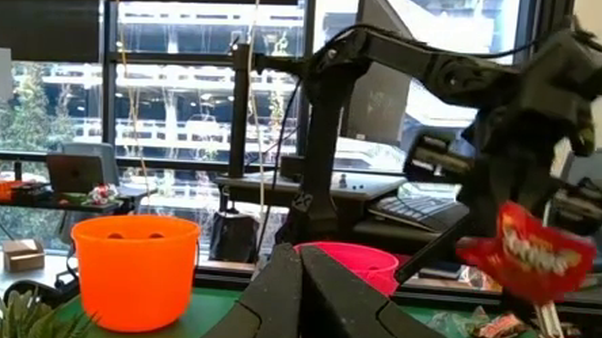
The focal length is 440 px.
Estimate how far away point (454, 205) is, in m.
1.302
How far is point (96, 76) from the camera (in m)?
3.404
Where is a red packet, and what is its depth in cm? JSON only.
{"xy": [538, 258], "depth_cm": 34.5}
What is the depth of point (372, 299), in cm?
7.4
